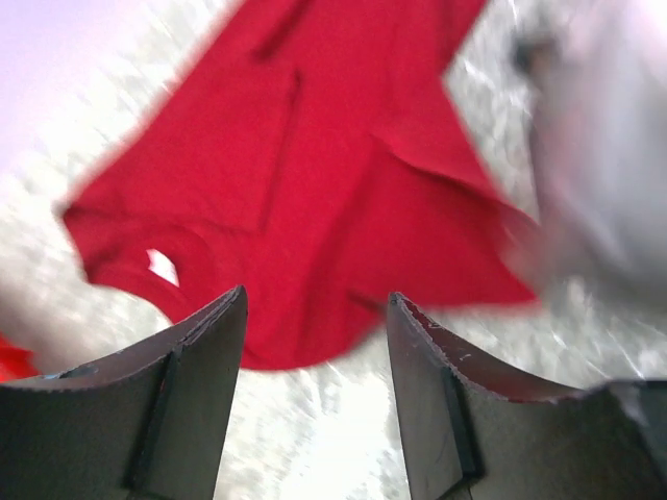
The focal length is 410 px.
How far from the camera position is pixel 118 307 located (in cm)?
38.9

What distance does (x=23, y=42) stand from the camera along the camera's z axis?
0.464 meters

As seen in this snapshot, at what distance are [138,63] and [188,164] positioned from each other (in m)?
0.211

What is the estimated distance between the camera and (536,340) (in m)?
0.280

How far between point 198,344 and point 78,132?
52.2 centimetres

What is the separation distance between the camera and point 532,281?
29.4 centimetres

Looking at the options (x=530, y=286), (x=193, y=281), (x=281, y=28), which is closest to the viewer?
(x=530, y=286)

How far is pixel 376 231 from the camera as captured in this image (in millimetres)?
339

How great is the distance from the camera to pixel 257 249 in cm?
36.2

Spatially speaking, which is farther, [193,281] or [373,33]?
[373,33]

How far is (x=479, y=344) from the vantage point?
0.948ft

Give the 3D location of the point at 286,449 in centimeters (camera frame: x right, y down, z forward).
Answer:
(-3.4, 14.6, 30.0)

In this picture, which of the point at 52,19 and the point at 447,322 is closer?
the point at 447,322

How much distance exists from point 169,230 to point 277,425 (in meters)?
0.212

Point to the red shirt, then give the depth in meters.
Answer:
(312, 188), 0.369 meters

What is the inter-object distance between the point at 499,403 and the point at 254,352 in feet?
0.976

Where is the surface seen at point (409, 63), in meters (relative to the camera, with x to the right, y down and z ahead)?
(0.074, -0.181, 0.388)

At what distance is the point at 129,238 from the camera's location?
1.335 ft
